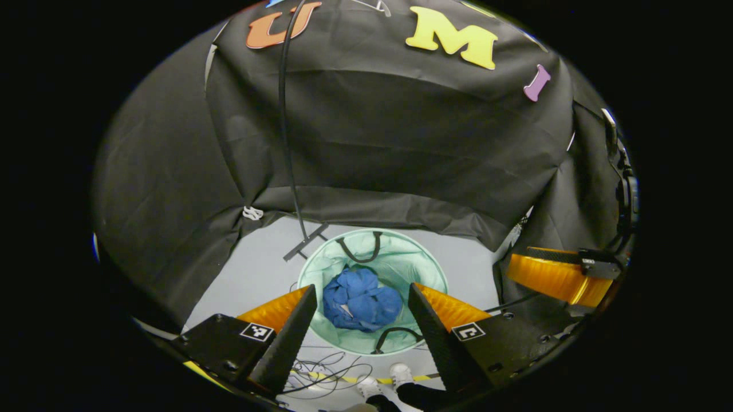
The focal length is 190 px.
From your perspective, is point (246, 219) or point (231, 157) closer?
point (231, 157)

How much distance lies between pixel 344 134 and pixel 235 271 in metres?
0.870

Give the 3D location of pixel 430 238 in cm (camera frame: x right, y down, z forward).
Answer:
(39.9, 20.4, 106.7)

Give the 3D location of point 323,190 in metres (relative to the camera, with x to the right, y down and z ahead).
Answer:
(-0.198, -0.099, 0.823)

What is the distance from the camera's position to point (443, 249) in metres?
1.021

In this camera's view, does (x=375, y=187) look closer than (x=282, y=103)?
No

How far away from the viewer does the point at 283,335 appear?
0.072m

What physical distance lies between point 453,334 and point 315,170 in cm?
74.7

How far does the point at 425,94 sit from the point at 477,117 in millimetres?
219

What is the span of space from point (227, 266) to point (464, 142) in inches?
49.56

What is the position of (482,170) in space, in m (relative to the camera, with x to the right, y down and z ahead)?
(0.523, -0.199, 0.689)

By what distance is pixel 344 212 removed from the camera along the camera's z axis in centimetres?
88.2

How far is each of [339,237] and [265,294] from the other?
562 mm

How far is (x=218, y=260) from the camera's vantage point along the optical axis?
69.6cm

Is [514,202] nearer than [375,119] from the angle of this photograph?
No

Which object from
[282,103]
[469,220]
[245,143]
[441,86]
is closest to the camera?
[282,103]

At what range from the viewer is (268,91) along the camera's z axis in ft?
1.439

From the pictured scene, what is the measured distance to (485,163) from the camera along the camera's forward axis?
25.90 inches

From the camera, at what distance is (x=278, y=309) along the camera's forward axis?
0.330ft

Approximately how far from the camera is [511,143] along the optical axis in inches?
20.64

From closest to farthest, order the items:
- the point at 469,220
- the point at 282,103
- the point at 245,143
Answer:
the point at 282,103 → the point at 245,143 → the point at 469,220

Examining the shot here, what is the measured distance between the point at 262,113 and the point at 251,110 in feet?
0.180

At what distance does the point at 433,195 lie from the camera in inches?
32.62
